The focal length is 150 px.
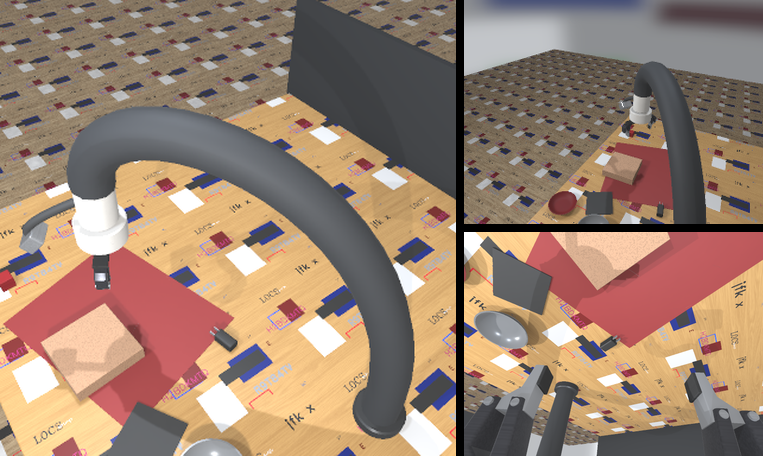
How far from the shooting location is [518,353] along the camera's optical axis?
0.464 metres

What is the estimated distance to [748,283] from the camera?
291mm

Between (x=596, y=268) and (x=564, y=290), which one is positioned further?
(x=564, y=290)

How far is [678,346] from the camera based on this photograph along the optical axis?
16.48 inches

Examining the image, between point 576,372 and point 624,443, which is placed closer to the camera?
point 576,372

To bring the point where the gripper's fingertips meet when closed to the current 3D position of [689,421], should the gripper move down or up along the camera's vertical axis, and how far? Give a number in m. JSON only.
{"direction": "down", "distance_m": 0.382}

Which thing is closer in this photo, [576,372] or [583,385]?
[576,372]

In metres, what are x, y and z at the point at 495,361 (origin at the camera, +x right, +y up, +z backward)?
(-0.382, -0.055, -0.495)

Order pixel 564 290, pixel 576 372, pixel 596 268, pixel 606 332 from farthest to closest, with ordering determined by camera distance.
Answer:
pixel 576 372, pixel 606 332, pixel 564 290, pixel 596 268

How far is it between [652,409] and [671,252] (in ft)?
2.141

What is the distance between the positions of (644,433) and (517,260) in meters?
1.006

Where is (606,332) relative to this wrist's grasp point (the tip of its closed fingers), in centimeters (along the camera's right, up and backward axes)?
(-2.1, 5.0, -28.6)

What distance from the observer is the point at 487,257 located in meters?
0.277

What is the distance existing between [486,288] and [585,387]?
42.5 cm

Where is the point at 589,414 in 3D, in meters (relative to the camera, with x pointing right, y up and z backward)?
(-0.125, -0.369, -0.790)

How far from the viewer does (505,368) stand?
52.0cm

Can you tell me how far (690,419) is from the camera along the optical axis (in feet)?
2.541

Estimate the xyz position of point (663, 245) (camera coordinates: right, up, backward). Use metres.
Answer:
(0.082, 0.164, -0.253)

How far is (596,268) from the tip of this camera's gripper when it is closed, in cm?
20.9

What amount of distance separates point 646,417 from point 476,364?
2.472 feet

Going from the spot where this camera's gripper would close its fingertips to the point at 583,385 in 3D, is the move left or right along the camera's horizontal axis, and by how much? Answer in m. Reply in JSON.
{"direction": "left", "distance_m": 0.117}

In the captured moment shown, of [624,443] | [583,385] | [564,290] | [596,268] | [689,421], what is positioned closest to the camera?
[596,268]

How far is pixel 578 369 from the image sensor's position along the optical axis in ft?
1.673

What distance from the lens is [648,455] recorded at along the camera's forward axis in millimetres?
833

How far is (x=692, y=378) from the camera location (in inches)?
3.84

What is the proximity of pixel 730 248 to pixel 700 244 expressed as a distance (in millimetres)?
51

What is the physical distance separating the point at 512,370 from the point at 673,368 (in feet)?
1.787
